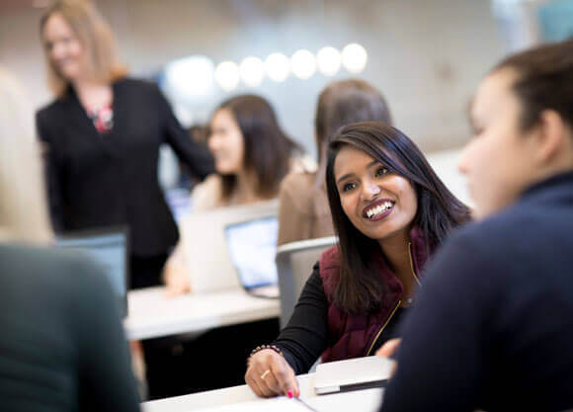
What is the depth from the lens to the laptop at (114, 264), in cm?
247.1
